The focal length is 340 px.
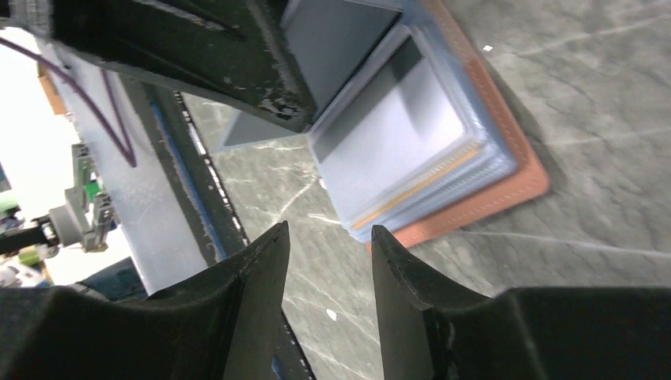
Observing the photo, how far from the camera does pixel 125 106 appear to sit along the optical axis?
0.46 m

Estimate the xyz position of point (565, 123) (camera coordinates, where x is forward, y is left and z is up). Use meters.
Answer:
(0.122, -0.080, 0.023)

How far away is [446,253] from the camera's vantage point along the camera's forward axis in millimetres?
175

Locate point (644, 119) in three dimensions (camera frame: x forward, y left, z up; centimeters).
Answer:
(10.8, -9.6, 2.2)

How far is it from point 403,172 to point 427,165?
1.3cm

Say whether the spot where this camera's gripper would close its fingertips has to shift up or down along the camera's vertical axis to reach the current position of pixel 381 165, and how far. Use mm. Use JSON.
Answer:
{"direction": "up", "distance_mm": 30}

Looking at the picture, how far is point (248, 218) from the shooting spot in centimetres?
31.5

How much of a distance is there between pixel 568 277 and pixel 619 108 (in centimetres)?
6.7

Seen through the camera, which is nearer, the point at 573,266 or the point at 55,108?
the point at 573,266

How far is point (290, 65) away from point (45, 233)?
1.12 metres

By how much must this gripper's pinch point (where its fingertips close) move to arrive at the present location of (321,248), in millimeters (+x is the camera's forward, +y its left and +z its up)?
(100, 9, -25)

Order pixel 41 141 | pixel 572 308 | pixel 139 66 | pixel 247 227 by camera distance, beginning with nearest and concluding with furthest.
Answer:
pixel 572 308
pixel 139 66
pixel 247 227
pixel 41 141

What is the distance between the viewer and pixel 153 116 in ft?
1.28

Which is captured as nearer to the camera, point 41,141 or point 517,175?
point 517,175

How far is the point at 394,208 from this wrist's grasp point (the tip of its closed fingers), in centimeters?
4.0

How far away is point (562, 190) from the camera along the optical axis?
13.0 cm

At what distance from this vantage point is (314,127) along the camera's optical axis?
20.0 centimetres

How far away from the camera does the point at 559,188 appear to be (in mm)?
130

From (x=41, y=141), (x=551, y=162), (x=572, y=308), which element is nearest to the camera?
(x=572, y=308)

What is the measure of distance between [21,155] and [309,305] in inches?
106.44

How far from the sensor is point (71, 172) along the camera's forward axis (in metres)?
0.85

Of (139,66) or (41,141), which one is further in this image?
(41,141)

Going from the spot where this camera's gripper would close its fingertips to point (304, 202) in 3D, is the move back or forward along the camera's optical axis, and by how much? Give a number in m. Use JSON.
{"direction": "forward", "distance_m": 0.098}

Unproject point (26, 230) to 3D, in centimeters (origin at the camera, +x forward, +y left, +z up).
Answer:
(87.7, 81.4, -10.9)

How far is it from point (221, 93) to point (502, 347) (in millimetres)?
112

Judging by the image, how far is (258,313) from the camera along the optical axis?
0.315ft

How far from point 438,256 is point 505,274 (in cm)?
3.3
